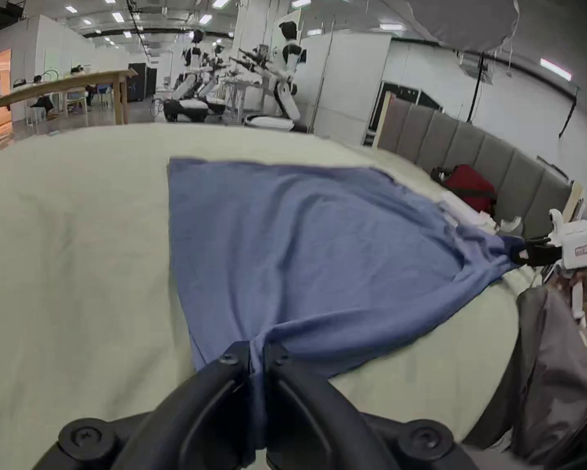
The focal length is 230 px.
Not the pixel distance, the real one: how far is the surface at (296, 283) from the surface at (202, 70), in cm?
They're about 381.4 centimeters apart.
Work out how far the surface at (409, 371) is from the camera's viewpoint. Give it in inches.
The surface at (409, 371) sits about 6.9 inches away.
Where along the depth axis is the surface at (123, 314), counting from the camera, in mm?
Close to 144 millimeters.
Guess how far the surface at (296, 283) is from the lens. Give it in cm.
23.3 centimeters, roughly.
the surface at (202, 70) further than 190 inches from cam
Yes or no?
no
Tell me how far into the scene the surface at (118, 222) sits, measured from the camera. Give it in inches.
Close to 9.2 inches.
